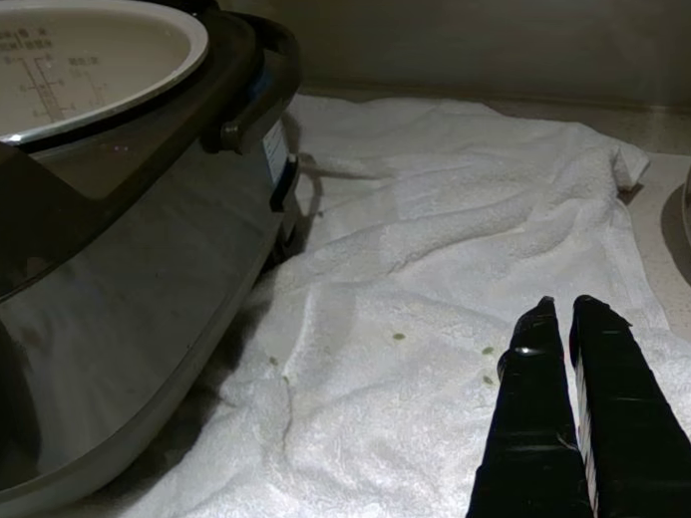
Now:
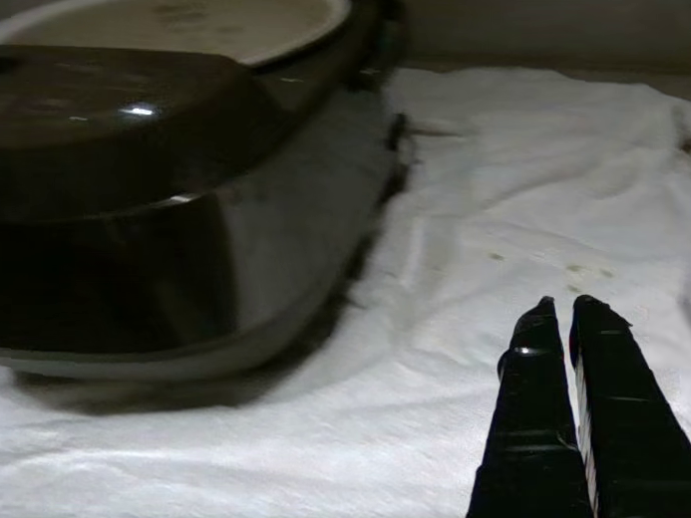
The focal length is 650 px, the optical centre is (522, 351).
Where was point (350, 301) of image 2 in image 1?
[219, 398]
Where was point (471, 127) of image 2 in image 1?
[385, 169]
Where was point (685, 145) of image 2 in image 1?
[623, 193]
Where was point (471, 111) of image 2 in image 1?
[387, 149]
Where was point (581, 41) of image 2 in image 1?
[513, 71]
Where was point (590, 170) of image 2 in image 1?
[517, 225]
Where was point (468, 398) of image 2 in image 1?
out of view
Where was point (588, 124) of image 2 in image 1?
[517, 168]
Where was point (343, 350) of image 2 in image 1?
[202, 467]
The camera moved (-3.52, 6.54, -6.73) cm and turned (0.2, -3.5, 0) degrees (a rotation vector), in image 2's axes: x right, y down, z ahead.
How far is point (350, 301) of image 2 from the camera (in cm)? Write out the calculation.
Match in image 1: (219, 398)
Lens distortion: small
With the camera's turn undone = (219, 398) rotated by (-0.2, 3.5, 0) degrees = (266, 399)
Parallax in y = 399 − 301 = 98 px
Pixels from centre = 399 − 351 = 48 px
Depth = (focal length × move down − pixels from centre × move ahead) / parallax = (650 × 6.54 − 48 × (-6.73)) / 98 = (4251 − (-323.04)) / 98 = 4574.04 / 98 = 46.7 cm
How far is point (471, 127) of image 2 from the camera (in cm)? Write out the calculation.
Match in image 1: (385, 169)
Lens distortion: small
With the camera's turn undone = (385, 169) rotated by (-0.2, 3.5, 0) degrees = (426, 173)
Parallax in y = 173 − 127 = 46 px
Pixels from centre = 173 − 351 = -178 px
Depth = (focal length × move down − pixels from centre × move ahead) / parallax = (650 × 6.54 − (-178) × (-6.73)) / 46 = (4251 − 1197.94) / 46 = 3053.06 / 46 = 66.4 cm
